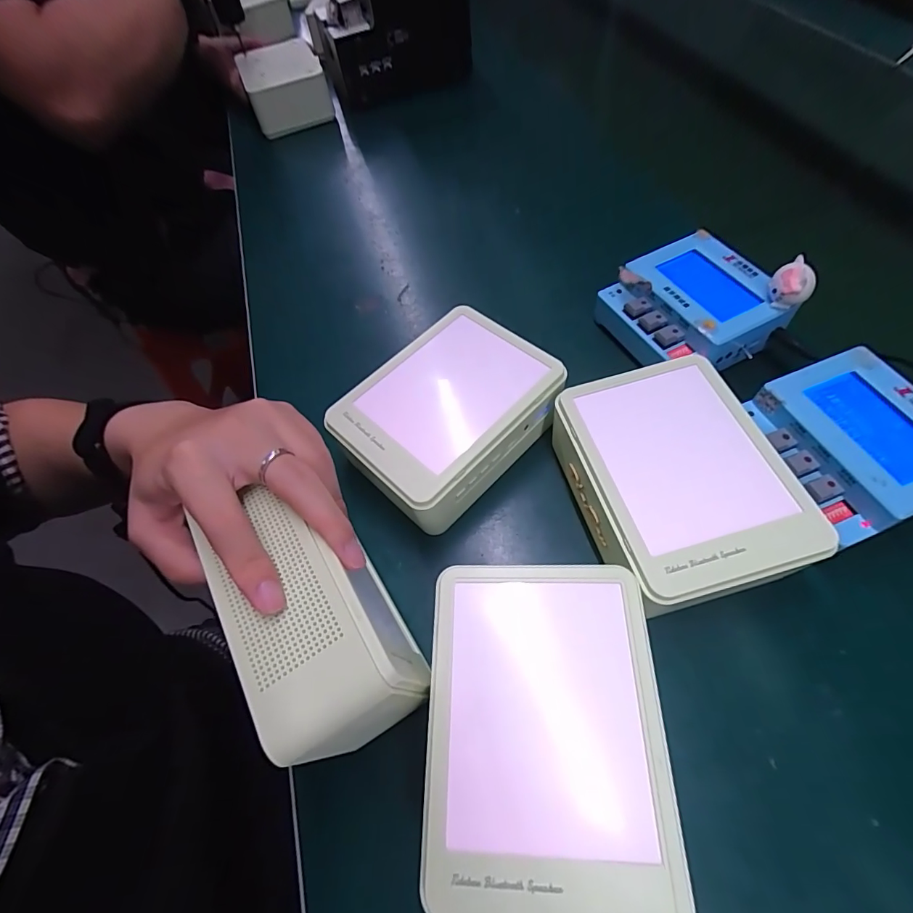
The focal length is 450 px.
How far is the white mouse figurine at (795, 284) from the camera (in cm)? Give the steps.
Edges: (771, 300), (813, 269)
Real size ≈ 3.6 cm
Size in pixels = √((813 − 771)² + (300 − 269)²) = 52 px
Depth = focal length × real size / size in pixels = 450 × 3.6 / 52 = 31.2 cm
